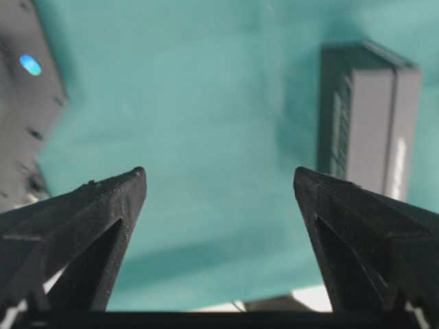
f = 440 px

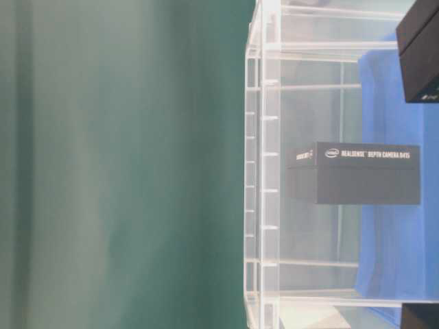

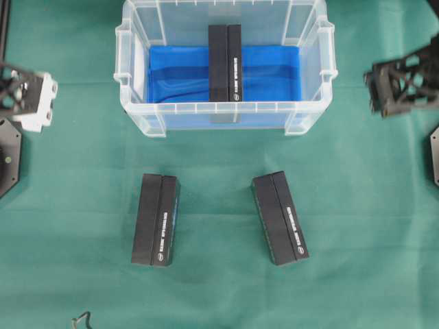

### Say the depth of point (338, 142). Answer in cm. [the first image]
37.1

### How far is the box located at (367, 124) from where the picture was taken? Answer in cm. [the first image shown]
34.2

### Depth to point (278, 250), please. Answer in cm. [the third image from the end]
50.3

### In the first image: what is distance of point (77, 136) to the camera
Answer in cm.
41.9

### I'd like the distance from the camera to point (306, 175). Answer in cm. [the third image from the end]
14.7

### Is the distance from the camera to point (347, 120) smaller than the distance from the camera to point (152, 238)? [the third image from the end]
yes

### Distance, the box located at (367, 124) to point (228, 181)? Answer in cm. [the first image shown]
16.4

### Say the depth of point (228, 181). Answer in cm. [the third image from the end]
45.8

